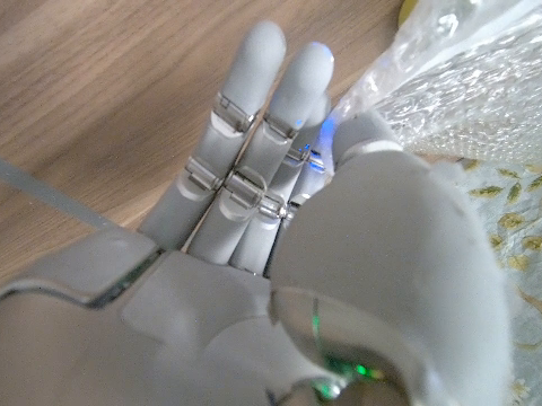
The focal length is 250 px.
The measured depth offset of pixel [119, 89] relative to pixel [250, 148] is 10.0cm.
